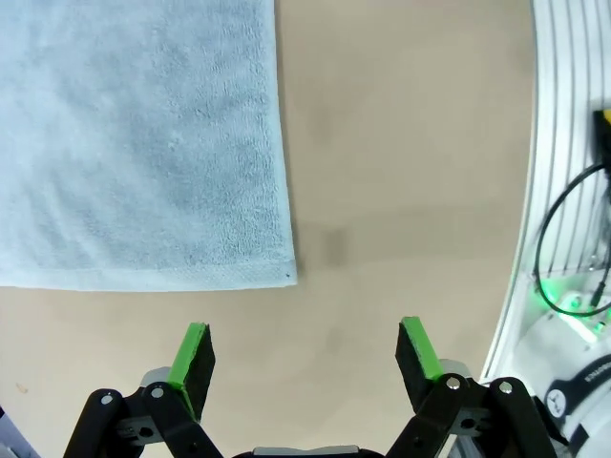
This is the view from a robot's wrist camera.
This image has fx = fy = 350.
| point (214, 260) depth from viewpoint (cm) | 21 |
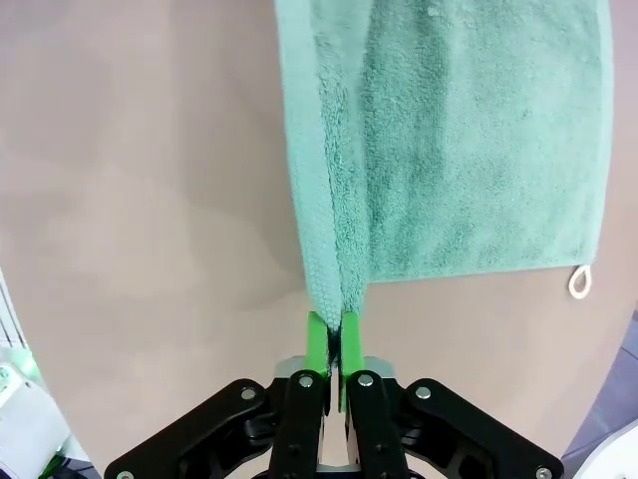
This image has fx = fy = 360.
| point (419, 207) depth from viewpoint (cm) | 22 |
